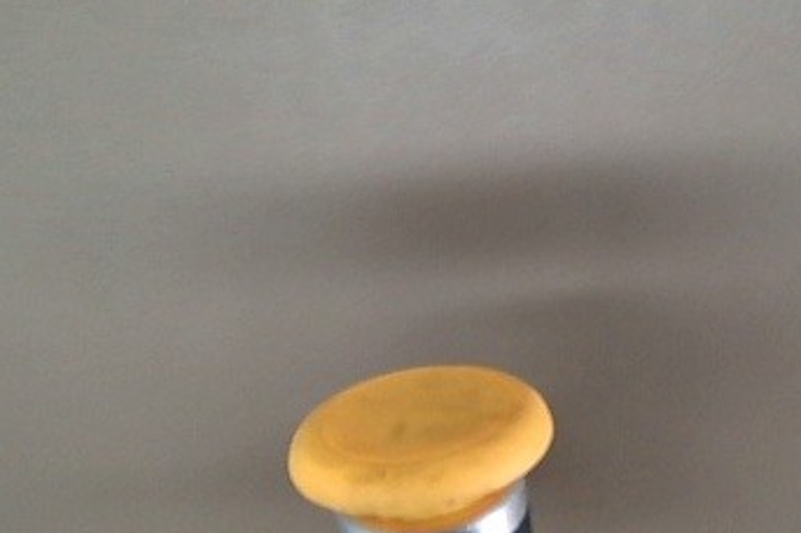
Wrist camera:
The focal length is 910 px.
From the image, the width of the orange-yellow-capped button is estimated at 3.9 cm.
